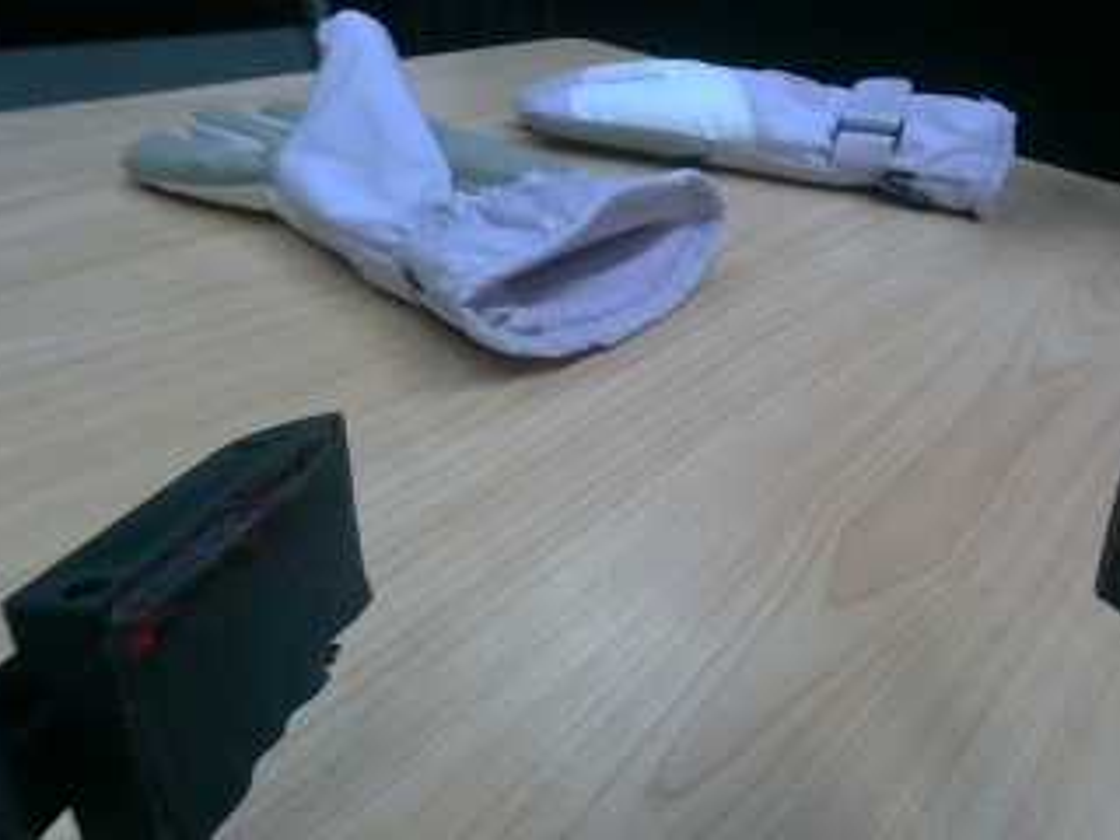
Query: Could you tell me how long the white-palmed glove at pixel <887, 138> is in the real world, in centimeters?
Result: 22.8 cm
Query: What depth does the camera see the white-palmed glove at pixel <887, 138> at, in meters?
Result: 0.354 m
